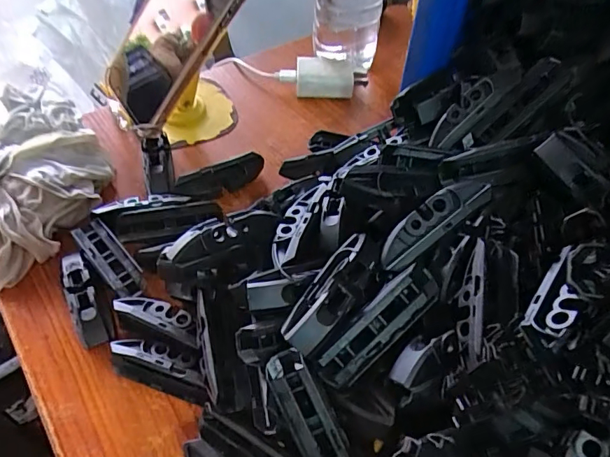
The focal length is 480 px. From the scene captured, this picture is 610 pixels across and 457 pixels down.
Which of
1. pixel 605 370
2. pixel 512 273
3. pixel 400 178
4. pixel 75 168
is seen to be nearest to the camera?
pixel 605 370

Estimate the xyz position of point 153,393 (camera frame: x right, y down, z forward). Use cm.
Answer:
(-8.8, 9.5, 27.6)

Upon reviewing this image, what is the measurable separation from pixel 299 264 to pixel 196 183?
0.139 metres

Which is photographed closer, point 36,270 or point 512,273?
point 512,273

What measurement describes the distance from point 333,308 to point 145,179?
0.226 m

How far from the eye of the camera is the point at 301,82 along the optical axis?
44.4 centimetres

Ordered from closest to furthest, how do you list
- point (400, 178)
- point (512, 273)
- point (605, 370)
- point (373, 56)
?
point (605, 370) → point (512, 273) → point (400, 178) → point (373, 56)

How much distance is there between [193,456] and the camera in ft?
0.782

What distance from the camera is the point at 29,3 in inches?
26.14

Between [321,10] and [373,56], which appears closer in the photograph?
[321,10]

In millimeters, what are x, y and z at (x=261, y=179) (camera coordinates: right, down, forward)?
(-35, -40, 384)

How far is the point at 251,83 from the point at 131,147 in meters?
0.133

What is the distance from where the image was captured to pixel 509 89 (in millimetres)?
289

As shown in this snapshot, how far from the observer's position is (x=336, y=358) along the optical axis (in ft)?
0.755

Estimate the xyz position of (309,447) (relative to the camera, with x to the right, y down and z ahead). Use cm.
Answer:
(0.2, 10.4, 22.6)

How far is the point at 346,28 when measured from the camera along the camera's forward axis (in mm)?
444

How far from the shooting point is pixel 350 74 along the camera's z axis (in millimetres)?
442

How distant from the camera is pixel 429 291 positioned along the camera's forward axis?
24.0 cm

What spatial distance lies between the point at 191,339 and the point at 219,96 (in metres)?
0.257

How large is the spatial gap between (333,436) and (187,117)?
0.997 feet

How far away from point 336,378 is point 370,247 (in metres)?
0.068

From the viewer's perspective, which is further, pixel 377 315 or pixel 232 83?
pixel 232 83

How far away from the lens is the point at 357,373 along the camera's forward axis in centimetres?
22.9
